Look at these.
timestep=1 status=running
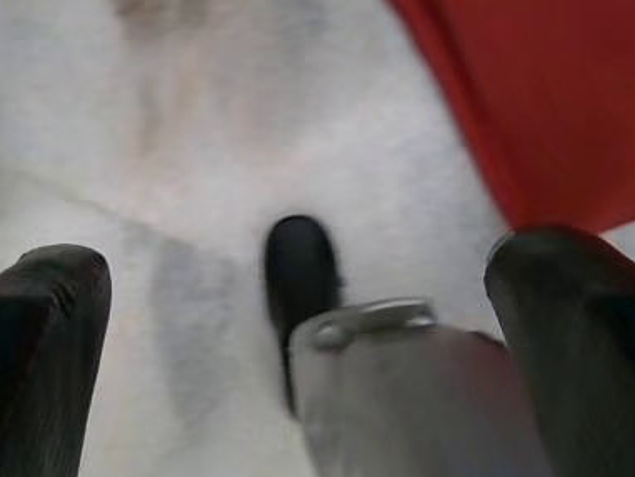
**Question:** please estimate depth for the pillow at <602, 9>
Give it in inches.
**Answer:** 17.3

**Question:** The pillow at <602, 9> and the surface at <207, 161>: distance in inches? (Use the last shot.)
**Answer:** 13.4

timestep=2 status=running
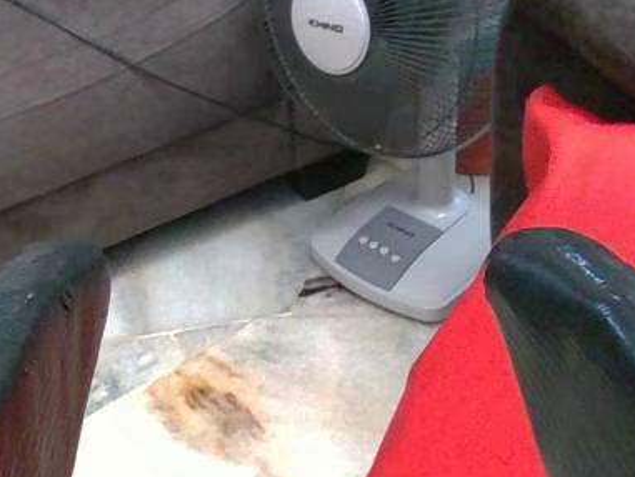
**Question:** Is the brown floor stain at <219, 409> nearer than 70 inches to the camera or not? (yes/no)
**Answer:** yes

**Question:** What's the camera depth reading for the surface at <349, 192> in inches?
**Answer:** 42.0

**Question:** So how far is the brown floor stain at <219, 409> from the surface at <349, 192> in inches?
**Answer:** 16.7

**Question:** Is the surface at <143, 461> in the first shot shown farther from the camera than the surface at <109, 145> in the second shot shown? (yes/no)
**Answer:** no

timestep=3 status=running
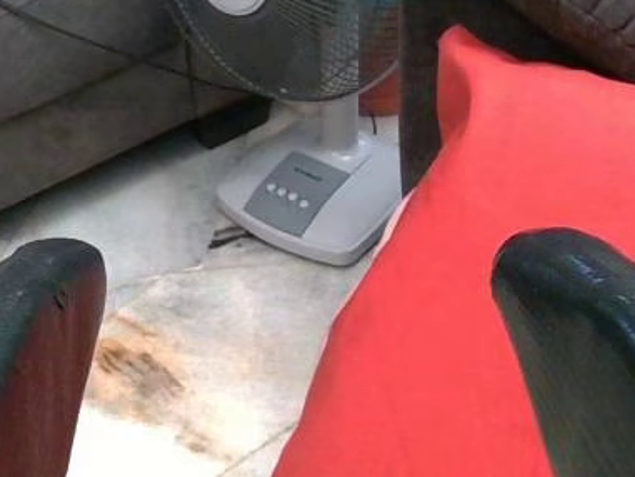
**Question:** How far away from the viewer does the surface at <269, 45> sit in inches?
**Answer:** 25.5

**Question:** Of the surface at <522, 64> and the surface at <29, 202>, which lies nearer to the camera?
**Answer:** surface at <522, 64>

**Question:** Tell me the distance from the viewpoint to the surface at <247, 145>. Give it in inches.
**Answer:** 40.0

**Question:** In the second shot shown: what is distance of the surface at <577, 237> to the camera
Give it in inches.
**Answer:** 3.8

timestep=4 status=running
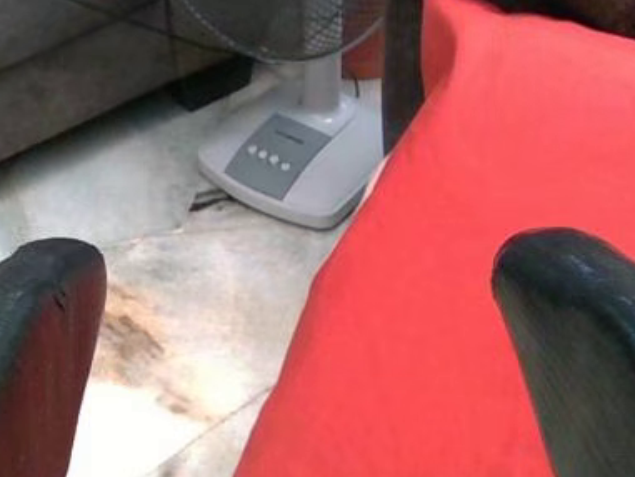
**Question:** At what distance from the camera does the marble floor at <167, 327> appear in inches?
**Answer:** 29.3

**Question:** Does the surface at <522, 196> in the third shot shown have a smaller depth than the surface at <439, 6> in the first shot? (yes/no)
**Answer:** yes

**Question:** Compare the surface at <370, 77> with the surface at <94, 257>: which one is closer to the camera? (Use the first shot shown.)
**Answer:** surface at <94, 257>

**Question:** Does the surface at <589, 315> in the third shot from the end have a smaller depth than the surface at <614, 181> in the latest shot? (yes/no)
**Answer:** yes

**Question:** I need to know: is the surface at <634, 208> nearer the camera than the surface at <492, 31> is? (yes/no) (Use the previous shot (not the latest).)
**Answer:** yes

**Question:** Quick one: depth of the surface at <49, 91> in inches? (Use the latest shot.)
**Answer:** 31.0

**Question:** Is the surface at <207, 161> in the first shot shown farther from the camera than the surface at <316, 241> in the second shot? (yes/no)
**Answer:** no

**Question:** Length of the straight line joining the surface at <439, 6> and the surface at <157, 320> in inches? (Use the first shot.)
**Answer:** 14.5

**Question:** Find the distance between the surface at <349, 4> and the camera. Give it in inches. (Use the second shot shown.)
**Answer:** 24.6

